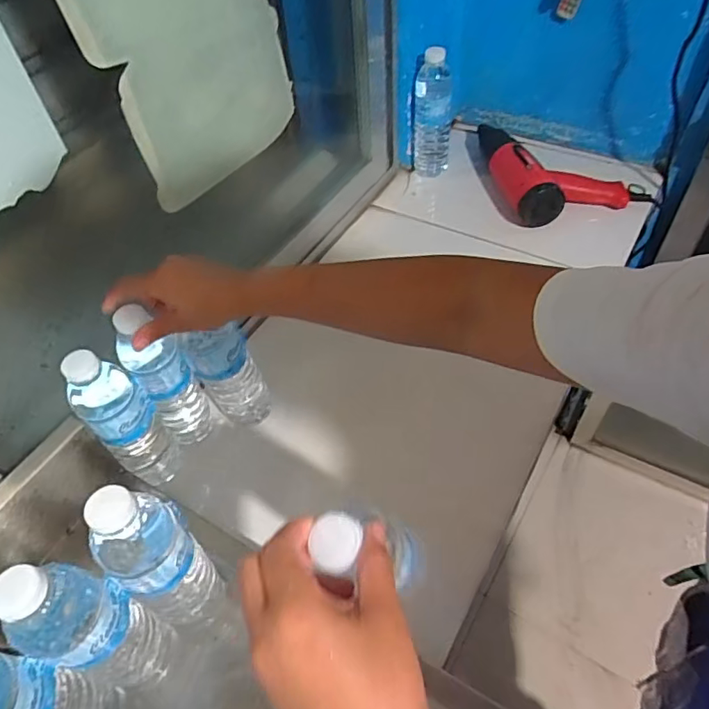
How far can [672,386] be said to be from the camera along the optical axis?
298 mm

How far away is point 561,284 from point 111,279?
2.301 feet

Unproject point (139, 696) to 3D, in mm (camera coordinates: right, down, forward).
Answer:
(-191, 303, 472)

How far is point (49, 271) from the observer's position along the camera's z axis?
0.772 meters

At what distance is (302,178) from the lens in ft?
3.257

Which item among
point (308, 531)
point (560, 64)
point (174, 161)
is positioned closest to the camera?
point (308, 531)

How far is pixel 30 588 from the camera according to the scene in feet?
1.087

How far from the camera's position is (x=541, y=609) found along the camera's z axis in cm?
132.6

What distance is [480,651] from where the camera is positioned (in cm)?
125.1

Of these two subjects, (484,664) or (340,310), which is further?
(484,664)

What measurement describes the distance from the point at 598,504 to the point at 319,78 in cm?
128.3

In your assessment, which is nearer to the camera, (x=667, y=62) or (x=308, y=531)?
(x=308, y=531)

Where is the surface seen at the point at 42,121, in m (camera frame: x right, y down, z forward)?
(-0.254, -0.189, 0.432)

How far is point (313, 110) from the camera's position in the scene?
3.335ft

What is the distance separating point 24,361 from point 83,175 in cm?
36.9

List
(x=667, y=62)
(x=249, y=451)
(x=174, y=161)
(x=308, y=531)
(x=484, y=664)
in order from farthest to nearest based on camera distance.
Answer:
(x=484, y=664) → (x=667, y=62) → (x=249, y=451) → (x=174, y=161) → (x=308, y=531)

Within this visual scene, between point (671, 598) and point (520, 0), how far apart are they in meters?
1.378

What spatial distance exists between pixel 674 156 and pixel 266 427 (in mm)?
795

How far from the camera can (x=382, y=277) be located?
0.467m

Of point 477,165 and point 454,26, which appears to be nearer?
point 454,26

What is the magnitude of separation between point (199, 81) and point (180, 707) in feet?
1.934

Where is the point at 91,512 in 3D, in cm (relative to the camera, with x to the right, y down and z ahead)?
(-17.8, 10.7, 36.0)

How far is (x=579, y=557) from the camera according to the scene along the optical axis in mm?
1411
